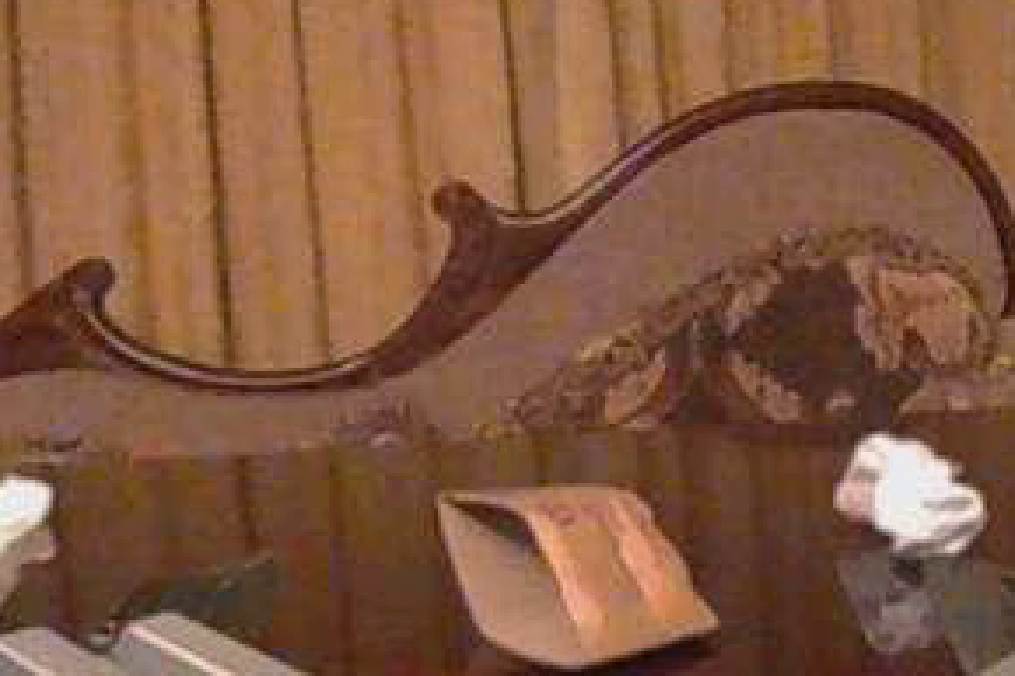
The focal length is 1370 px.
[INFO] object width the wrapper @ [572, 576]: 0.081 meters.
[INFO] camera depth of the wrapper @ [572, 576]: 0.436 meters.
